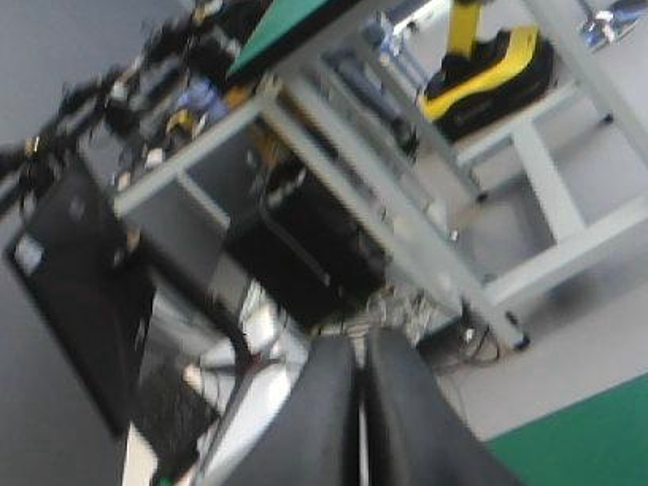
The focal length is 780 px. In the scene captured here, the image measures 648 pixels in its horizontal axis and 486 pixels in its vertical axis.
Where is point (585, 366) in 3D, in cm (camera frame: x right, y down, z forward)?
(57.2, 26.8, 173.2)

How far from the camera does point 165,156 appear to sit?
76.14 inches

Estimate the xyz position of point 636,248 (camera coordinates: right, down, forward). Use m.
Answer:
(0.765, 0.013, 1.916)

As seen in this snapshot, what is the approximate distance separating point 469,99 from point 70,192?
2056 millimetres

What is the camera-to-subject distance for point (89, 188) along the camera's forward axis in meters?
1.416

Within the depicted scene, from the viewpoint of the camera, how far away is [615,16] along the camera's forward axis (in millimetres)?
3123

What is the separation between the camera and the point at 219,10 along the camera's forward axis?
195.0 centimetres

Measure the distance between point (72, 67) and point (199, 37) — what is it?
161.9 cm

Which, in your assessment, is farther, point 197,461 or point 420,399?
point 197,461

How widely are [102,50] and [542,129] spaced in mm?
1972

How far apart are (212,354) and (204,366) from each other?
0.030m

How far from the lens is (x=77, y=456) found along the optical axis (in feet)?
8.239

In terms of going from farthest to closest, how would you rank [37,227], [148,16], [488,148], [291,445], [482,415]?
[148,16] > [488,148] > [482,415] > [37,227] > [291,445]

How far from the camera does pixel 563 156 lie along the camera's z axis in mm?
2509

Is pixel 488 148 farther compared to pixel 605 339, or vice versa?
pixel 488 148

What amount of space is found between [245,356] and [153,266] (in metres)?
0.233

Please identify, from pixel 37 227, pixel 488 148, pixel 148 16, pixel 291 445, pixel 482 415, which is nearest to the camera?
pixel 291 445

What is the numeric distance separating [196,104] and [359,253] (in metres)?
0.617

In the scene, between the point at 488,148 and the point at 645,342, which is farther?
the point at 488,148

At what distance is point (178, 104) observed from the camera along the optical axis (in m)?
1.998

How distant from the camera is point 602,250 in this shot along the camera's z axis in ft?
5.979

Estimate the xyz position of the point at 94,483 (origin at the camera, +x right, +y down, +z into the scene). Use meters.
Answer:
(-0.702, 0.735, 2.519)

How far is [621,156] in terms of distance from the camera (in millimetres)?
2284
